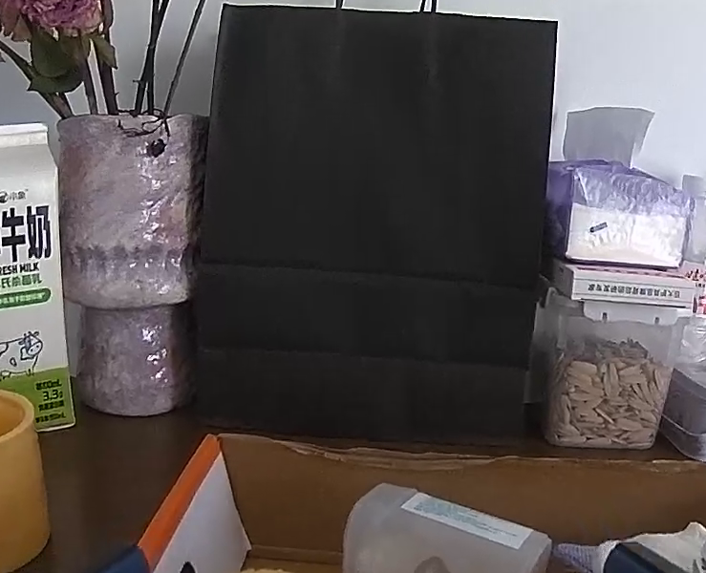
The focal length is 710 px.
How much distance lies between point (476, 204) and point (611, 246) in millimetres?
103

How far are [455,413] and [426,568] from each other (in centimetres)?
29.0

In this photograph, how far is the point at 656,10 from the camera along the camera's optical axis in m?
0.581

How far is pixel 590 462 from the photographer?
343mm

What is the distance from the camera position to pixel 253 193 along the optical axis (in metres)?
0.523

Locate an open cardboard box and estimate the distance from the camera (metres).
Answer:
[478, 477], 0.345 metres

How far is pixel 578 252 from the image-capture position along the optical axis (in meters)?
0.489

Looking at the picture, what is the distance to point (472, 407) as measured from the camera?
1.749 feet

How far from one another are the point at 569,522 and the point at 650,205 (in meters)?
0.253

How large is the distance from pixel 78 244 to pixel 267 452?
261 millimetres

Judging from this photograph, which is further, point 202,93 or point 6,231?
point 202,93

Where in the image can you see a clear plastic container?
(438, 549)

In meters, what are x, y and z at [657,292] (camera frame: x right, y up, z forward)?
(0.216, -0.001, 0.475)

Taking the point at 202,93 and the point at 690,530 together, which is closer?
the point at 690,530

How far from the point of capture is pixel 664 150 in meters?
0.604

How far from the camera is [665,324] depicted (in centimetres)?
49.9

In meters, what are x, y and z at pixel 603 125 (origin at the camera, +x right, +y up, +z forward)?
(0.196, 0.132, 0.534)

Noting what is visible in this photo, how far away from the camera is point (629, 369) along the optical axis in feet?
1.709

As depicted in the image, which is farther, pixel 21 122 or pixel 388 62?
pixel 21 122
